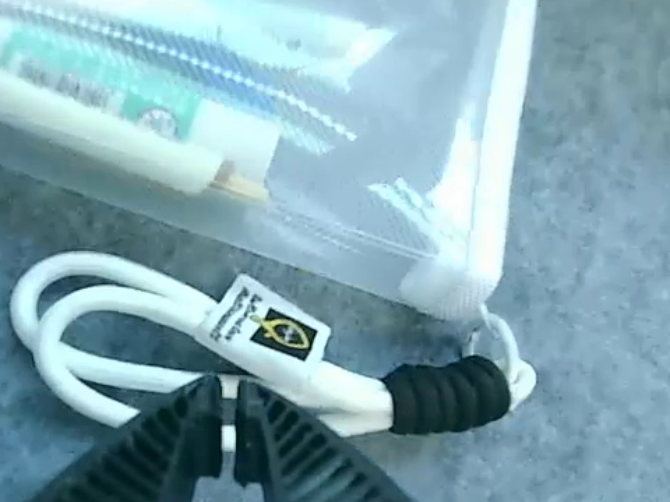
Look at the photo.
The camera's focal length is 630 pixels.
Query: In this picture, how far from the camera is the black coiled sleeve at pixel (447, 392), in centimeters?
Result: Approximately 15.0 centimeters.
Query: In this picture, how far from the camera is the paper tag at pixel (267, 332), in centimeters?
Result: Approximately 14.4 centimeters.
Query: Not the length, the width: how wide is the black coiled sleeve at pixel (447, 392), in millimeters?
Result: Approximately 16 millimeters.
